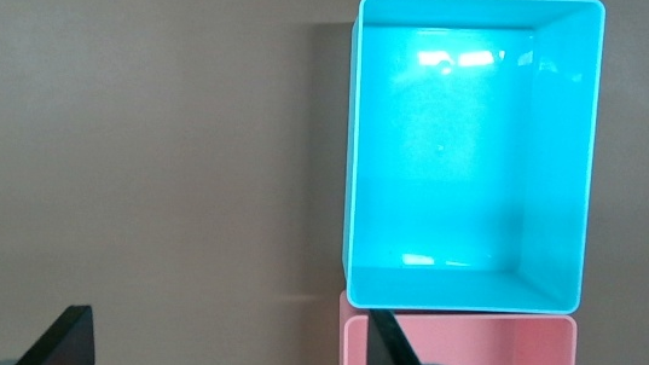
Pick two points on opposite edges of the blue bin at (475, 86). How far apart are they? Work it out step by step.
Actual size ≈ 24.4 cm
Edge pixels: (348, 147), (592, 158)
Apparent size = sqrt((592 - 348)^2 + (158 - 147)^2) = 244 px
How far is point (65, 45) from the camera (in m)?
0.568
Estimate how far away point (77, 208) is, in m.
0.583
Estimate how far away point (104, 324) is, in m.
0.593
